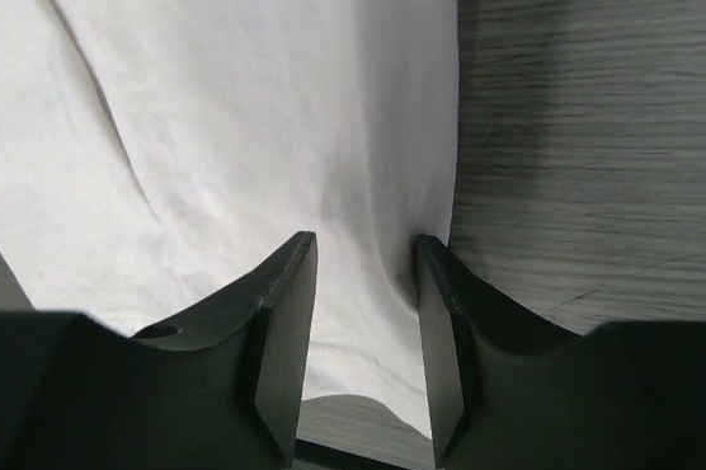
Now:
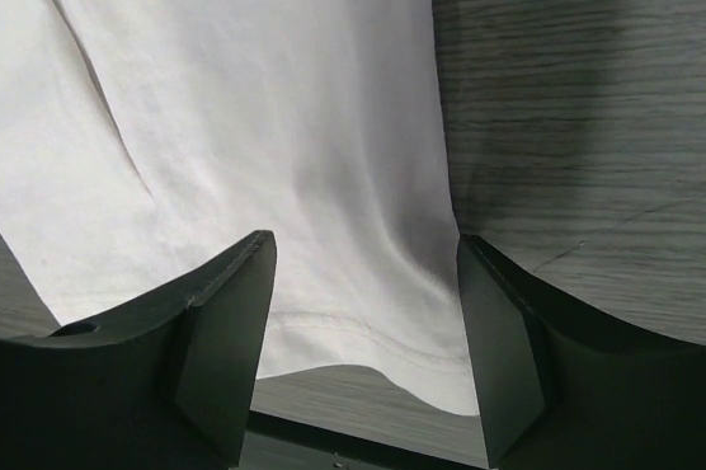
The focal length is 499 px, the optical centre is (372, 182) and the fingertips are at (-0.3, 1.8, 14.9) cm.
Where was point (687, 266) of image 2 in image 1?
out of view
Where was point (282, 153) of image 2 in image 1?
[298, 191]
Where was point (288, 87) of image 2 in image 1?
[308, 129]
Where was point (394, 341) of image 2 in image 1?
[402, 381]
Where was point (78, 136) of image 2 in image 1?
[84, 158]
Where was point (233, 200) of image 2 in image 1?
[244, 232]
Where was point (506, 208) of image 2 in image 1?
[524, 250]
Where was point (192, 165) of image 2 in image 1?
[204, 197]
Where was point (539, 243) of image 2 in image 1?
[557, 284]
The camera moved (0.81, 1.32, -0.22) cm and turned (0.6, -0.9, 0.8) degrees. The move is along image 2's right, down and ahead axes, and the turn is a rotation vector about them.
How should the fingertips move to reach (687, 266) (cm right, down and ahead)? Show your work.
Match in image 1: out of view, so can't triangulate
Estimated depth ≈ 13.6 cm
Right of the camera = (x - centre x) × depth / focal length = (687 - 372) × 13.6 / 499 = 8.6 cm
Down from the camera = (y - centre y) × depth / focal length = (266 - 182) × 13.6 / 499 = 2.3 cm
Offset = (right, down, depth) - fingertips = (8.6, 2.3, 13.6) - (-0.3, 1.8, 14.9) = (8.9, 0.5, -1.3) cm
Between the fingers? no
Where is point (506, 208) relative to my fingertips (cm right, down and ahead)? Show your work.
Match in image 1: (524, 250)
Lens distortion: small
With the camera's turn undone = (524, 250) rotated by (-0.6, 0.9, -0.8) degrees = (534, 253)
Disparity in y = 253 - 208 = 45 px
Pixels from centre = 253 - 182 = 71 px
Depth = (focal length × move down - pixels from centre × move ahead) / disparity = (499 × 1.32 - 71 × (-0.22)) / 45 = (658.68 - (-15.62)) / 45 = 674.3 / 45 = 15.0 cm
Right of the camera = (x - centre x) × depth / focal length = (506 - 372) × 15.0 / 499 = 4.0 cm
Down from the camera = (y - centre y) × depth / focal length = (208 - 182) × 15.0 / 499 = 0.8 cm
Offset = (right, down, depth) - fingertips = (4.0, 0.8, 15.0) - (-0.3, 1.8, 14.9) = (4.3, -1.0, 0.1) cm
Between the fingers? maybe
